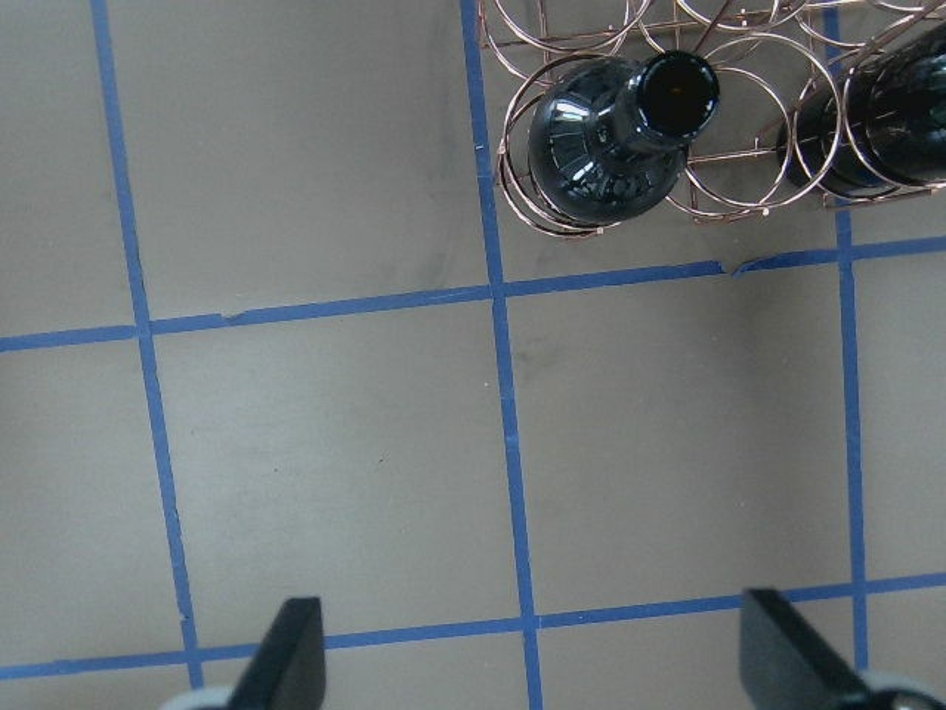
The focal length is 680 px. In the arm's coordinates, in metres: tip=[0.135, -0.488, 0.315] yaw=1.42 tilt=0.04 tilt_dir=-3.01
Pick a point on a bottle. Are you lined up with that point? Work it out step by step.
Bottle: pixel (652, 104)
Where the gripper would land: (501, 415)
Offset right in the picture: about 0.043 m
Offset up in the picture: about 0.134 m
Picture right, in the arm's axes = (cos(yaw), sin(yaw)) = (cos(1.42), sin(1.42)) = (0.150, 0.989)
Picture up, in the arm's axes = (-sin(yaw), cos(yaw)) = (-0.989, 0.150)
Move = offset right * picture right + offset up * picture up = 0.043 * (0.150, 0.989) + 0.134 * (-0.989, 0.150) = (-0.126, 0.063) m
Goal = tip + move = (0.135, -0.488) + (-0.126, 0.063) = (0.009, -0.425) m
Distance to move = sqrt((-0.126)^2 + 0.063^2) = 0.141 m
Lined up (within 0.02 m)? 0.141 >= 0.02, so no
